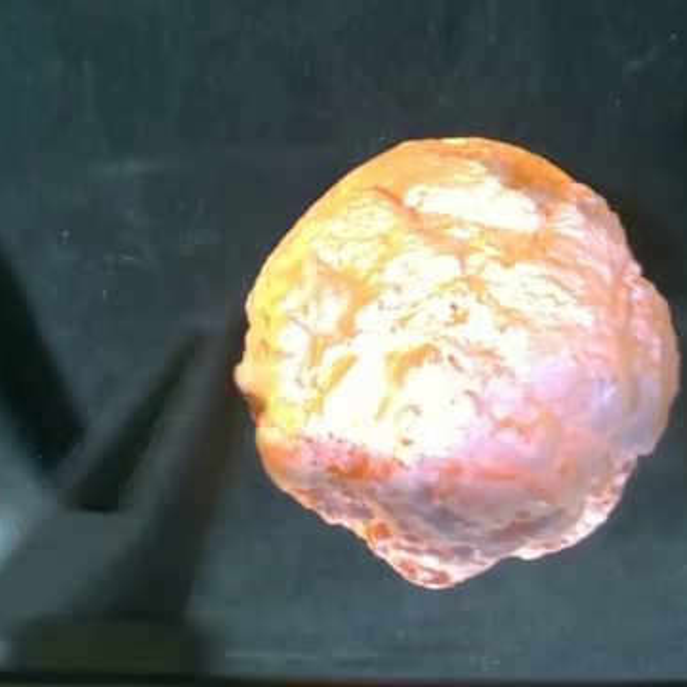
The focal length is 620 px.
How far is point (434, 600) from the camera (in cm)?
18.8
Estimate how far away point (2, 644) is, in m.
0.069
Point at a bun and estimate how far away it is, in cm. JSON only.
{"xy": [455, 353], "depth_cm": 8.6}
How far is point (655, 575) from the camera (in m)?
0.172
